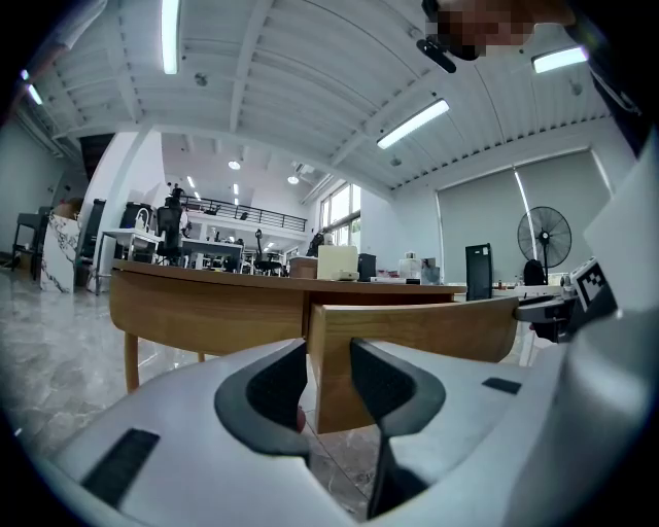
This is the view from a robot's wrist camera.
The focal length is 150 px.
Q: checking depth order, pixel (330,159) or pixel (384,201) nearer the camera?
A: pixel (330,159)
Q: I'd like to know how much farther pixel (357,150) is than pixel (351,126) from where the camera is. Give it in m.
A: approx. 0.60 m
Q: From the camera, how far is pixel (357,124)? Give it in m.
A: approx. 2.04 m
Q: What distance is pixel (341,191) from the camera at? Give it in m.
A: approx. 6.46 m
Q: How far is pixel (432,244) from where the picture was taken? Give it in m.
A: approx. 2.99 m
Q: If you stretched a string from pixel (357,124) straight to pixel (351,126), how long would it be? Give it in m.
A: approx. 0.11 m
